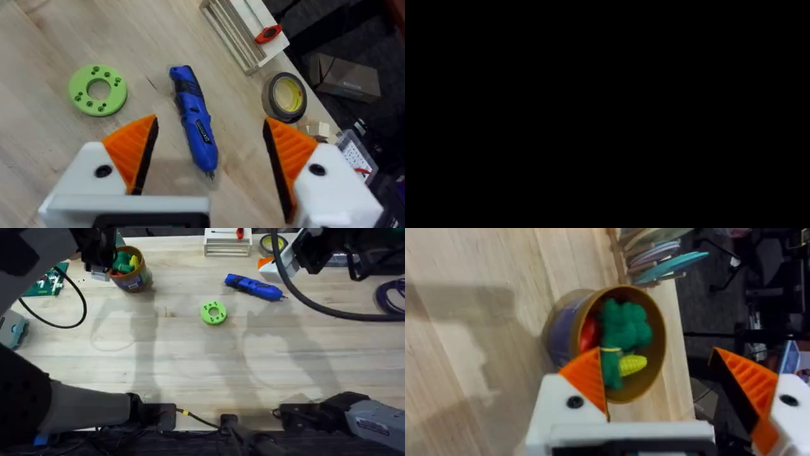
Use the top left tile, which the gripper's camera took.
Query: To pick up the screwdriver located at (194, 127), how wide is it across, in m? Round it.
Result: 0.05 m.
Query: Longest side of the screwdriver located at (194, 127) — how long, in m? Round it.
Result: 0.22 m.
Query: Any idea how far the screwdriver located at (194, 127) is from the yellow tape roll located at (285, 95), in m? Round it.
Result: 0.26 m.
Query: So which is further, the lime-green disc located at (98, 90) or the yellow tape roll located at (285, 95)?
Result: The yellow tape roll.
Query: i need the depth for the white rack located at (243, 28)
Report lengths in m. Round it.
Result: 0.48 m.
